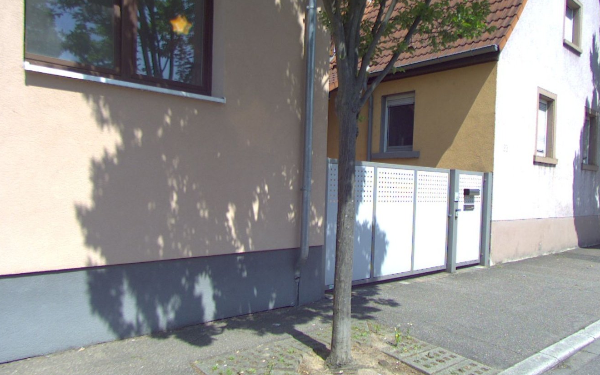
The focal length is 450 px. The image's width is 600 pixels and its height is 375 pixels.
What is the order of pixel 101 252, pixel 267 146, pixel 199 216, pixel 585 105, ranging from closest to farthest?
pixel 101 252 < pixel 199 216 < pixel 267 146 < pixel 585 105

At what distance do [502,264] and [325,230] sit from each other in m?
4.72

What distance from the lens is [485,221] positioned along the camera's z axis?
875 cm

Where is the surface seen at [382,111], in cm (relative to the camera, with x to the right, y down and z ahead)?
(196, -175, 1085)

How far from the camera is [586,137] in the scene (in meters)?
12.1

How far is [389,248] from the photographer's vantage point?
6840 mm

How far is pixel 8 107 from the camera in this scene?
3333 millimetres

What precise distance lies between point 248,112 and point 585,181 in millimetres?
10960

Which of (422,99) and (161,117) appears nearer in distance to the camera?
(161,117)

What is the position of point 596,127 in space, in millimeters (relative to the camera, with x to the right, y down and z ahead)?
(8263, -1601, 12831)

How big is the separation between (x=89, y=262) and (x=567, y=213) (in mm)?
11342

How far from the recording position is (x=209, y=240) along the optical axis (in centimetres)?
451

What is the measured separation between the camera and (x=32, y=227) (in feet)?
11.3

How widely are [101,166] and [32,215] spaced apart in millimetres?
650

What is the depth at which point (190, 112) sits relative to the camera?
14.1 ft

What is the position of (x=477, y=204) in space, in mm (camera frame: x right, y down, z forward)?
(3354, 318, 8614)

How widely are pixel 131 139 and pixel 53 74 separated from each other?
2.53 feet

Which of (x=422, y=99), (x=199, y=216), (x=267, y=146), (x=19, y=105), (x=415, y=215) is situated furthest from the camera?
(x=422, y=99)

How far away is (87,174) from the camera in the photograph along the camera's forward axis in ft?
12.2

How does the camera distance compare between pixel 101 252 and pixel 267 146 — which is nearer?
pixel 101 252

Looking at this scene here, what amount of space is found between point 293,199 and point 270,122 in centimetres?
90

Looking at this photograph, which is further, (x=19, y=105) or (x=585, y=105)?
(x=585, y=105)

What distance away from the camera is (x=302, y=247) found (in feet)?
17.3
